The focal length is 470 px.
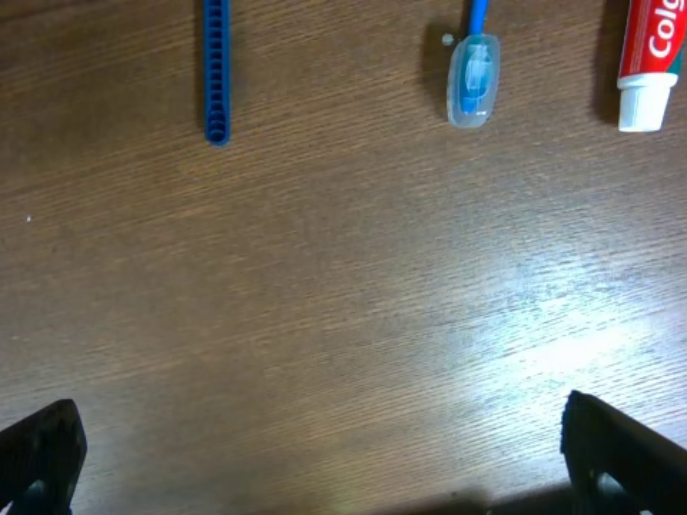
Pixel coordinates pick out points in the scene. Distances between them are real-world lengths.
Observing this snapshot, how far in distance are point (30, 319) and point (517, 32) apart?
0.283 meters

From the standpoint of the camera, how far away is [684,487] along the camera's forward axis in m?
0.068

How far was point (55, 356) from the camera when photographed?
9.32 inches

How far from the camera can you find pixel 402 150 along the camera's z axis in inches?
9.06

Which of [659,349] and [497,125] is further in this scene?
[659,349]

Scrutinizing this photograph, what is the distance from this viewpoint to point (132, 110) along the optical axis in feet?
0.705

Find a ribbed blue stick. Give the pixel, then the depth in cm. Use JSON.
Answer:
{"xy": [215, 72], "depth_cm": 20.6}

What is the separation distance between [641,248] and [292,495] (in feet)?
0.763

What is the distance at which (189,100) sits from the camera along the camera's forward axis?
216 millimetres

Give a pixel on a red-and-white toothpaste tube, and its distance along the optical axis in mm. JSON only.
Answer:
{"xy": [649, 57], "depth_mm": 212}

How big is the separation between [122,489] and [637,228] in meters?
0.315

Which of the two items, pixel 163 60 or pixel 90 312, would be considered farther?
pixel 90 312

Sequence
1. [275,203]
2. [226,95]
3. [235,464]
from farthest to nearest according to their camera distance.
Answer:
[235,464]
[275,203]
[226,95]

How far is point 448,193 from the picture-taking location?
0.237 meters

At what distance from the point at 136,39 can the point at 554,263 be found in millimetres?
234

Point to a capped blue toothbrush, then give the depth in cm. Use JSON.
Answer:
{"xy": [473, 72], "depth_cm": 20.4}

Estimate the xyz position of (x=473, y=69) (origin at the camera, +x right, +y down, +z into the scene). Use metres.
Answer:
(0.055, -0.081, 0.204)

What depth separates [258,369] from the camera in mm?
248

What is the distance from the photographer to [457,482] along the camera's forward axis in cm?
27.3

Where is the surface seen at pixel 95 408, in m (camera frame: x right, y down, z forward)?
(-0.137, 0.083, 0.245)
